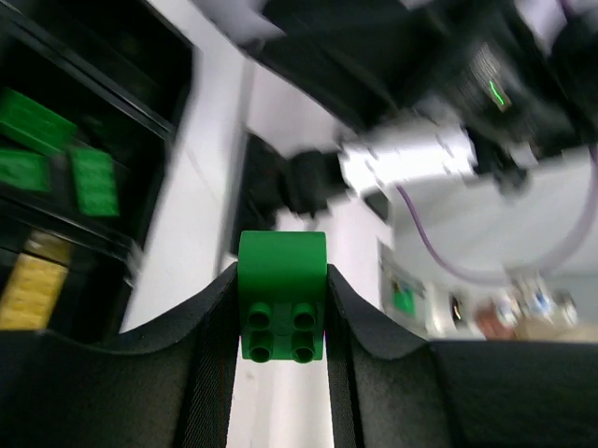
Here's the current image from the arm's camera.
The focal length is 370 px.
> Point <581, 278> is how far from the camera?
Its depth is about 1670 mm.
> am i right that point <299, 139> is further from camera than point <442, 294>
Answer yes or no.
No.
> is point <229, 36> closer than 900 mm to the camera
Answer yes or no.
Yes.
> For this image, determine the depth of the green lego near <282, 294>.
Close to 127 mm.
